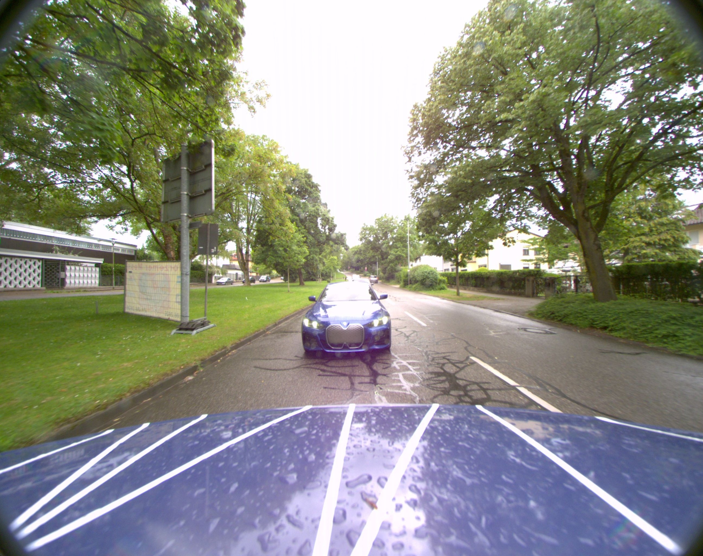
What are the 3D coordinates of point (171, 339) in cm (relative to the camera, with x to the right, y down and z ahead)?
(-446, 144, 607)

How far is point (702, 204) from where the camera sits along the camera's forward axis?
8.69 meters

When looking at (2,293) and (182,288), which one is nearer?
(182,288)

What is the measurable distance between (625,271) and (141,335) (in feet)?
59.2

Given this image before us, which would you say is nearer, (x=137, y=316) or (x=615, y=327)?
(x=615, y=327)

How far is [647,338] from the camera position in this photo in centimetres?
588

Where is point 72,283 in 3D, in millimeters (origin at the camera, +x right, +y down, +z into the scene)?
(-26777, 206, 23546)

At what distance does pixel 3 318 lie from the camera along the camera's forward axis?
7414 mm

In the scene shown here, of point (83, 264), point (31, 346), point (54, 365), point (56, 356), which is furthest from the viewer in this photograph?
point (83, 264)

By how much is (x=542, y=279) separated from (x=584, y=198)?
28.4 ft

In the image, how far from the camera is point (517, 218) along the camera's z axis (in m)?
13.1

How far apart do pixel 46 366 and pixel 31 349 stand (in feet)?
4.61

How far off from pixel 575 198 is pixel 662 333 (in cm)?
457

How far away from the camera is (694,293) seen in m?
8.60

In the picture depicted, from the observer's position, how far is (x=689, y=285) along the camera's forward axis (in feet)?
28.8

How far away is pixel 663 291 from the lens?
9.74 m

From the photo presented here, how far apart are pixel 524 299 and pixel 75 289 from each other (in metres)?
37.8

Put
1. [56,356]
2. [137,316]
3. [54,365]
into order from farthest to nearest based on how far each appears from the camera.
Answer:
[137,316]
[56,356]
[54,365]

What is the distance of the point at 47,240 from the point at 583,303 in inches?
1760

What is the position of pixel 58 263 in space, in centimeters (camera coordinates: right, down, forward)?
(-3061, -183, 2571)

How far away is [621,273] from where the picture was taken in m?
11.0

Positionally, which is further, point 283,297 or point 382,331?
point 283,297

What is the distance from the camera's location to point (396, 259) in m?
43.2
